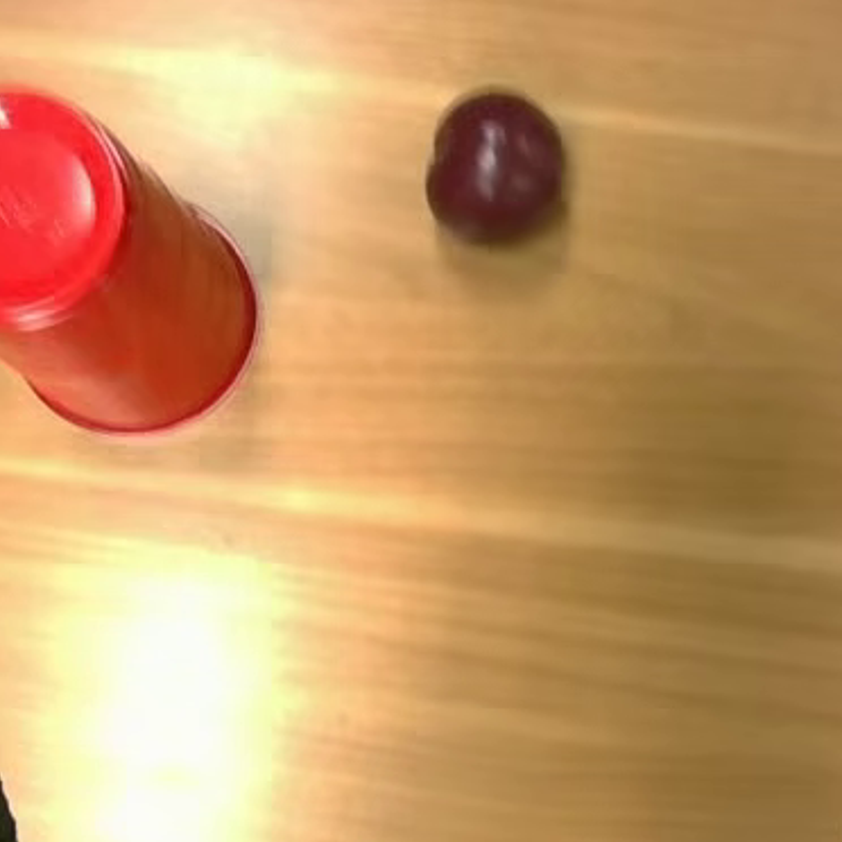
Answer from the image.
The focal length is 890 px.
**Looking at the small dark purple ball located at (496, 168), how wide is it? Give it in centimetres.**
5 centimetres.

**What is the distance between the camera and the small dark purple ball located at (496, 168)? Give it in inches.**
12 inches.

